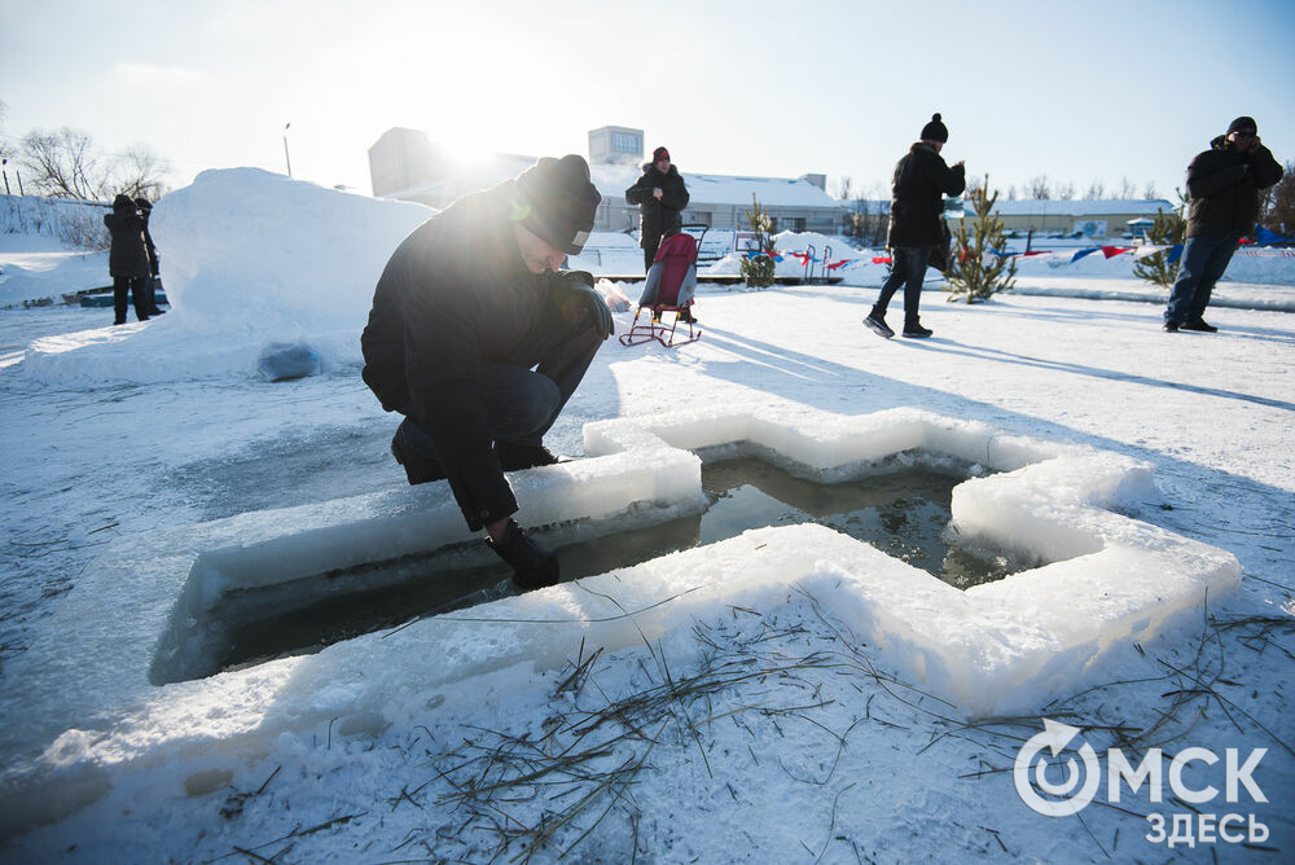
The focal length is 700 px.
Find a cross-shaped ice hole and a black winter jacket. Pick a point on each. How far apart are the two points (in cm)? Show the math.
Cross-shaped ice hole: at (602, 550), depth ~ 255.3 cm
Black winter jacket: at (453, 336), depth ~ 203.3 cm
Gap in the image plane ~ 82.0 cm
Depth gap = 255.3 - 203.3 = 52.0 cm
Straight-line distance = sqrt(gap in the image plane**2 + depth gap**2) = sqrt(82.0**2 + 52.0**2) = 97.1 cm
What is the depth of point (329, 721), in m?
1.680
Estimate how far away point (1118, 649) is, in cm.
187.7
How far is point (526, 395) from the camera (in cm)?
254.1
